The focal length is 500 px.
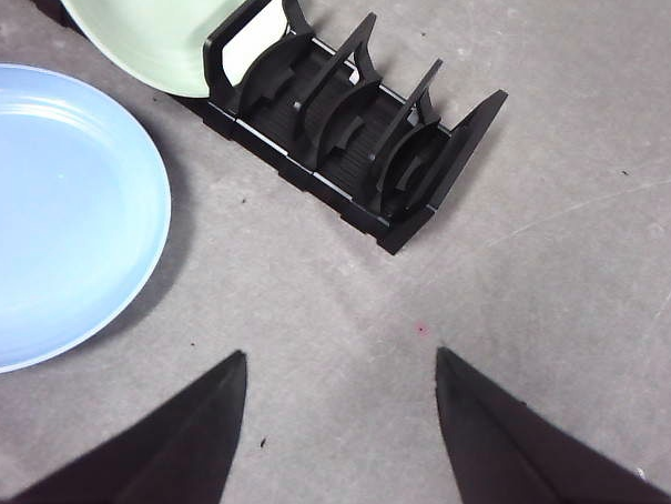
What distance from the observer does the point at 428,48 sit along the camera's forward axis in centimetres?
45.4

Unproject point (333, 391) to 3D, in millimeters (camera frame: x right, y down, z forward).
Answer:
(-1, 92, 333)

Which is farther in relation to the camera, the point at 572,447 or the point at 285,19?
the point at 285,19

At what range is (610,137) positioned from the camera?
46.9 centimetres

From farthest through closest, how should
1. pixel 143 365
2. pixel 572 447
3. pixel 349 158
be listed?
pixel 349 158 > pixel 143 365 > pixel 572 447

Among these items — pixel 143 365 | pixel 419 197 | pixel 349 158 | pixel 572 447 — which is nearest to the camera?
pixel 572 447

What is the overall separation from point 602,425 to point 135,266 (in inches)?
13.66

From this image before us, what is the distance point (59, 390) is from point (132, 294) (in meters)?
0.07

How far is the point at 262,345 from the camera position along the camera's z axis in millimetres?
332

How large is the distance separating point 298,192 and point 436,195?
0.11m

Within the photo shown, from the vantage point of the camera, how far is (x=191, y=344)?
1.054 feet

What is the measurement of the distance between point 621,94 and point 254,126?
0.37 metres

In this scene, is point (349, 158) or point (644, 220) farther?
point (644, 220)

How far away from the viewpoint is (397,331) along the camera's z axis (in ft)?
1.17

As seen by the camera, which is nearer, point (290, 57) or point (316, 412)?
point (316, 412)

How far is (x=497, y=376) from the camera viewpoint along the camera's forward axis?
0.36 meters

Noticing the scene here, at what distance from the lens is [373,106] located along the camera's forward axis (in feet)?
1.34

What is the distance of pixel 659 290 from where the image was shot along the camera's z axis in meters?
0.42

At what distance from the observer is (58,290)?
30.8 cm

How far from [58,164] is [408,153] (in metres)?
0.25

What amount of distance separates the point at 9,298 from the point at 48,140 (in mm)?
108

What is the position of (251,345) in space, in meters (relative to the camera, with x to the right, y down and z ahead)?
(-0.055, 0.062, 0.330)

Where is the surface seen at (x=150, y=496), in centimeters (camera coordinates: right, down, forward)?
(-2.7, 3.6, 7.4)
